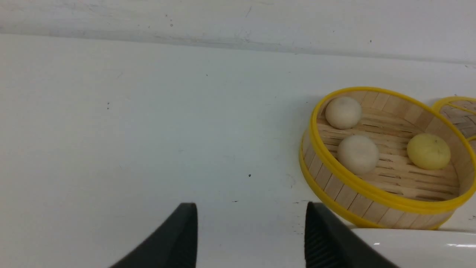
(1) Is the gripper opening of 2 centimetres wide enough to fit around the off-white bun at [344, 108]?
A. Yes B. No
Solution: B
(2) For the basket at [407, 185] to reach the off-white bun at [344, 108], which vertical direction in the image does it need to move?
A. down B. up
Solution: B
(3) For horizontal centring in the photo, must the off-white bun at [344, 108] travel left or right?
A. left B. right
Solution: A
